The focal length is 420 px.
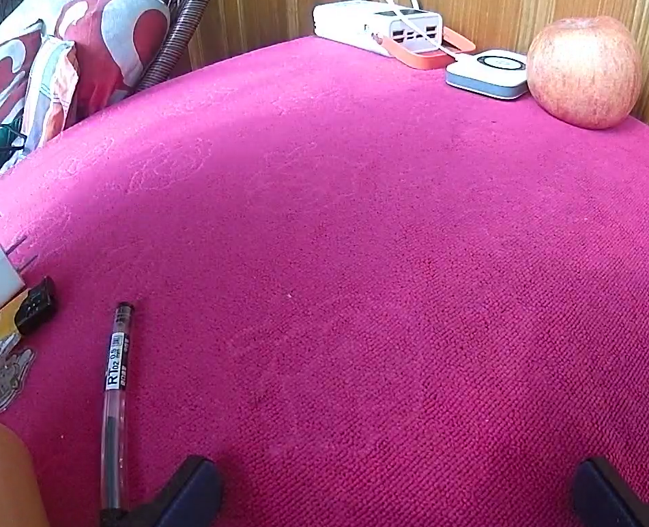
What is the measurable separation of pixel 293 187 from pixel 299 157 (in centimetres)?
3.0

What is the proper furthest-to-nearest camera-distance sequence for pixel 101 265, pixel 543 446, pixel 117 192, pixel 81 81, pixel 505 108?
pixel 81 81 > pixel 505 108 > pixel 117 192 > pixel 101 265 > pixel 543 446

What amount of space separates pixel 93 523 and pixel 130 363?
60mm

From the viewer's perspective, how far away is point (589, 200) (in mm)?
179

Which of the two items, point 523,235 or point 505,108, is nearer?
point 523,235

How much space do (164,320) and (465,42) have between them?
0.36 metres

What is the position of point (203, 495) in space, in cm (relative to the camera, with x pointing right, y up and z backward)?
(-3.3, -5.7, -9.2)

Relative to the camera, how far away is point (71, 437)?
12.3 centimetres

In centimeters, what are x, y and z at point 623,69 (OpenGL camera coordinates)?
(17.6, 13.4, -19.5)

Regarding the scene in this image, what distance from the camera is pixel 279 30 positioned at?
1.968ft

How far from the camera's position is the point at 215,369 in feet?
0.45

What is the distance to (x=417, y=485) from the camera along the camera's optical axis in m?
0.10

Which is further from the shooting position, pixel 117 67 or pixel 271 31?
pixel 271 31

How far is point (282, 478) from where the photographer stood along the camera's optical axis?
0.11 meters

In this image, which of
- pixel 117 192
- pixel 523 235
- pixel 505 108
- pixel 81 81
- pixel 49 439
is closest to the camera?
pixel 49 439

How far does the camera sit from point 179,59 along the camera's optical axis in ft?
1.34

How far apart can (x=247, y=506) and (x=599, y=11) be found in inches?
15.72

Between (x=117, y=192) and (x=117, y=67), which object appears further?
(x=117, y=67)

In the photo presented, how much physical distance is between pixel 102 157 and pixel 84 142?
0.192 feet

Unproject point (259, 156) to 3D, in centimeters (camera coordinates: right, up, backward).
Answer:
(-3.9, 6.2, -23.8)

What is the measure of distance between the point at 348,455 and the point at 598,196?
0.18 metres

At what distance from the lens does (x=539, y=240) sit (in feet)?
0.53

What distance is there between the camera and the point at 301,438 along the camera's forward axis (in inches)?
4.48
